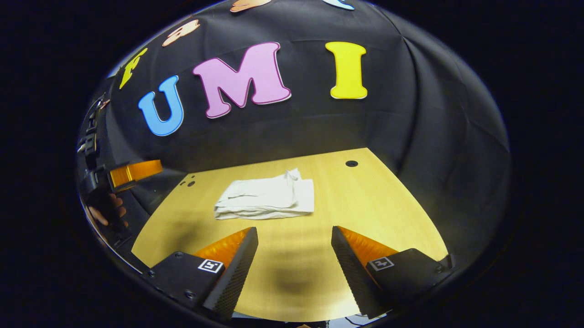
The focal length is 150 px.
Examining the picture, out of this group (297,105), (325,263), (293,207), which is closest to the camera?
(325,263)

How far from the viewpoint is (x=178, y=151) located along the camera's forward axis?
642 mm

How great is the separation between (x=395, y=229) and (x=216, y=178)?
0.817m

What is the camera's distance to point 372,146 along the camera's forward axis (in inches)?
27.03

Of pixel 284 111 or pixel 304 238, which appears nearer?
pixel 304 238

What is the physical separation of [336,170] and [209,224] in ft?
1.811

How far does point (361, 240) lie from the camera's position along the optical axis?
10.6 centimetres

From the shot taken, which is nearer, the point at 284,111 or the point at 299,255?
the point at 299,255

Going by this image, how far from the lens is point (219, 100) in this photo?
0.485 metres

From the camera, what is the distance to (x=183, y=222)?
1.434ft

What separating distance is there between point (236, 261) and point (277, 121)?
0.597m

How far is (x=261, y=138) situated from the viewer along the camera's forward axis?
25.61 inches

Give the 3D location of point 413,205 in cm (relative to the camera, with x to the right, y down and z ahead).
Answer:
(37.4, 13.5, 32.6)

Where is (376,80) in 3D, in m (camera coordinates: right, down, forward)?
(0.366, -0.431, 0.451)

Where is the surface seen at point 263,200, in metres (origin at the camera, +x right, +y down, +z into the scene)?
(-0.088, 0.114, 0.426)

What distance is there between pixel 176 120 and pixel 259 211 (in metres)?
0.619

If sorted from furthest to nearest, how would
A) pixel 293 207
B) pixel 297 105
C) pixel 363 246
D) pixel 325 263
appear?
1. pixel 297 105
2. pixel 293 207
3. pixel 325 263
4. pixel 363 246

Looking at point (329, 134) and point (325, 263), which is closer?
point (325, 263)

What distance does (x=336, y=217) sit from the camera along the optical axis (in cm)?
38.2

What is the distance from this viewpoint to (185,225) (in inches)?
16.68

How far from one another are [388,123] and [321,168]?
1.436ft

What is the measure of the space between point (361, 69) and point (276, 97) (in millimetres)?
386

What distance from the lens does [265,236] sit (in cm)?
36.5
